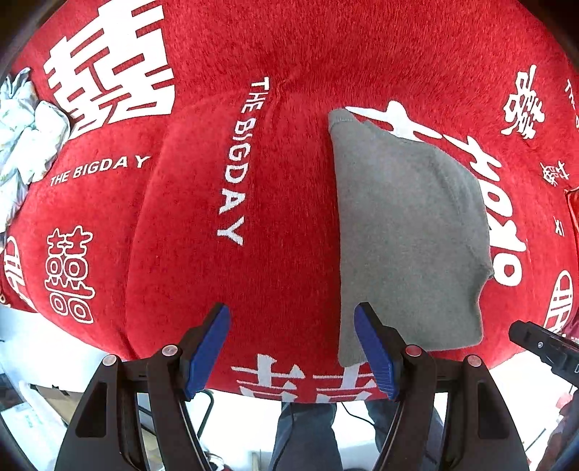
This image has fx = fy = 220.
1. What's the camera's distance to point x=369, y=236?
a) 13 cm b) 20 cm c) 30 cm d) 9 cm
b
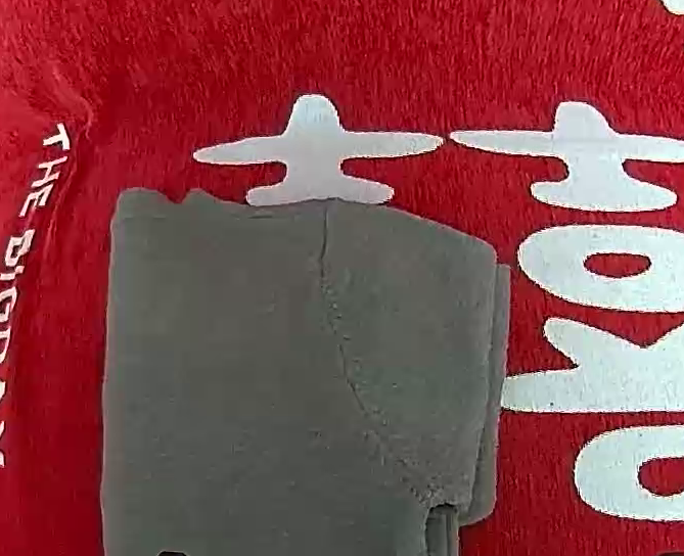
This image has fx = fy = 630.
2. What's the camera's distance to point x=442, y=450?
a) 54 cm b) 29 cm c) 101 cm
b
